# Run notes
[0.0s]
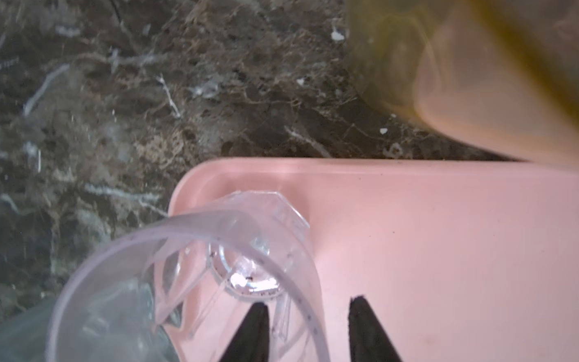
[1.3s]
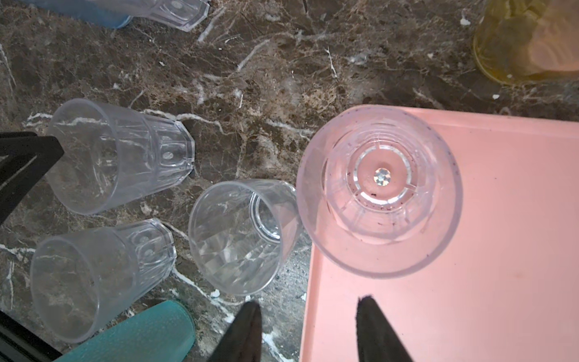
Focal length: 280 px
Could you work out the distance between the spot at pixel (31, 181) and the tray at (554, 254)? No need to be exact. about 0.38 meters
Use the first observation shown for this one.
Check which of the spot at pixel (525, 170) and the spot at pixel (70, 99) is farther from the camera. the spot at pixel (70, 99)
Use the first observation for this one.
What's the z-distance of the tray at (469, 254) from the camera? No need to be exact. about 0.16 meters
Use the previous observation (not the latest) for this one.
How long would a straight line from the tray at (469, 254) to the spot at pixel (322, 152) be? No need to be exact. about 0.10 meters
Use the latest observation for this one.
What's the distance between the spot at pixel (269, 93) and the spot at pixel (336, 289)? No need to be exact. about 0.18 meters
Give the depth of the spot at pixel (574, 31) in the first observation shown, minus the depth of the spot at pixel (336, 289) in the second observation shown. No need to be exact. -0.12 meters
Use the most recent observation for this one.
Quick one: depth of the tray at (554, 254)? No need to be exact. about 0.18 meters
